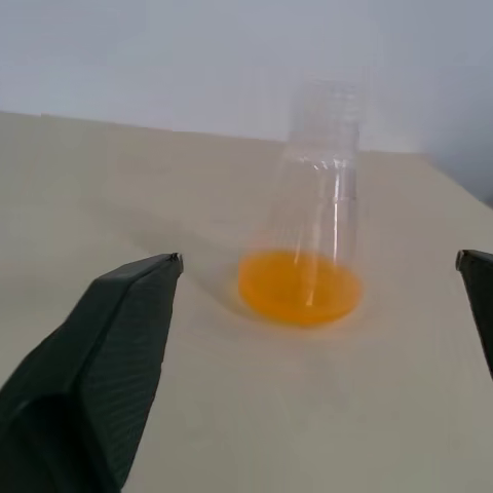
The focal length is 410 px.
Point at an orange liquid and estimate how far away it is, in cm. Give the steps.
Location: (300, 288)
Opposite edges: (239, 282), (359, 294)
Apparent span = √((359 − 239)² + (294 − 282)²) = 121 px
True span ≈ 9.6 cm
Depth = focal length × true span ÷ apparent span = 410 × 9.6 ÷ 121 = 32.5 cm
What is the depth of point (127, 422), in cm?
7.0
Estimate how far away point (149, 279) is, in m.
0.079
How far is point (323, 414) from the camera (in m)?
0.236
